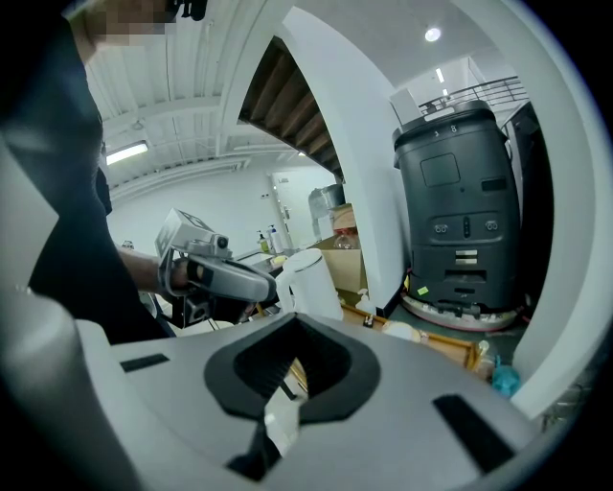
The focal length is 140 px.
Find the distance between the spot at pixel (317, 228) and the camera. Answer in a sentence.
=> The spot at pixel (317, 228) sits about 2111 mm away.
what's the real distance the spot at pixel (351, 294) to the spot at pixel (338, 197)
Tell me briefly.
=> Estimated: 1413 mm.
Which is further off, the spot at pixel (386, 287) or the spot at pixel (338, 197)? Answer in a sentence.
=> It would be the spot at pixel (338, 197).
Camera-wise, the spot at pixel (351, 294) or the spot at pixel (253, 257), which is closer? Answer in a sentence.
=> The spot at pixel (351, 294) is closer.
